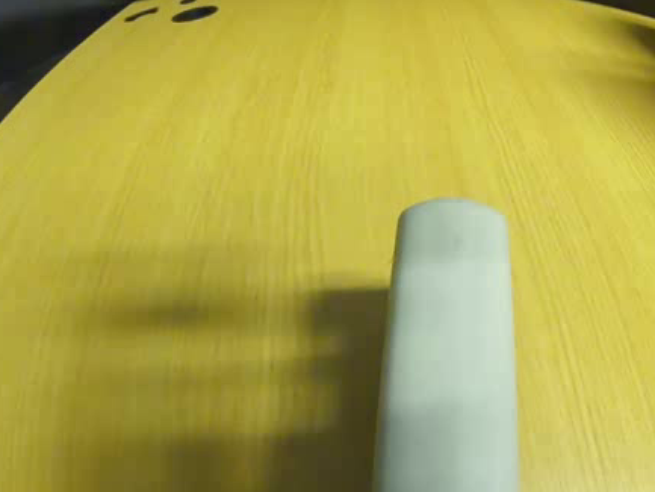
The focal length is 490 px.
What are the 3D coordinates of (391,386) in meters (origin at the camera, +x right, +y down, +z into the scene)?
(0.016, 0.041, 0.118)

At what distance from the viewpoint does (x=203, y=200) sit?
10.87 inches

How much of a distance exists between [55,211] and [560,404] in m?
0.320

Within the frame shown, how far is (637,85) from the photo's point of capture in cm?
36.9

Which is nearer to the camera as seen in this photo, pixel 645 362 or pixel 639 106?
pixel 645 362

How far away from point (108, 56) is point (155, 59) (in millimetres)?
85

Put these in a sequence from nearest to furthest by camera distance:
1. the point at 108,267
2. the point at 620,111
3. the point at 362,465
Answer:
the point at 362,465 → the point at 108,267 → the point at 620,111

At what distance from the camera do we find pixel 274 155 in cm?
30.0

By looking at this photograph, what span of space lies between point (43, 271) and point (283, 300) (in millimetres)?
152

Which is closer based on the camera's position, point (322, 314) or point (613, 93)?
point (322, 314)

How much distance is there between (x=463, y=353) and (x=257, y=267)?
0.463 feet

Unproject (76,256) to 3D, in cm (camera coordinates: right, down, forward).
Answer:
(-14.7, 0.0, 25.6)

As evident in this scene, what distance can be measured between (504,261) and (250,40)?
0.402 m

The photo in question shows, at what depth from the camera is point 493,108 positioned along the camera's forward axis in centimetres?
33.0

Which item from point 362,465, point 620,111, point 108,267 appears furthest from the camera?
point 620,111

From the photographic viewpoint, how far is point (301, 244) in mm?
247

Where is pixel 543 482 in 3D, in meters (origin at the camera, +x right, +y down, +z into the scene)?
(0.083, 0.105, 0.155)

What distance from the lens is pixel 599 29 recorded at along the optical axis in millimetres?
468

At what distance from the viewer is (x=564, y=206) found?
257mm

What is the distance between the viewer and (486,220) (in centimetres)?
14.9

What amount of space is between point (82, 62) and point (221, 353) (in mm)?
460

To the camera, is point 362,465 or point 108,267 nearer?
point 362,465

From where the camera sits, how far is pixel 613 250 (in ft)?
0.765
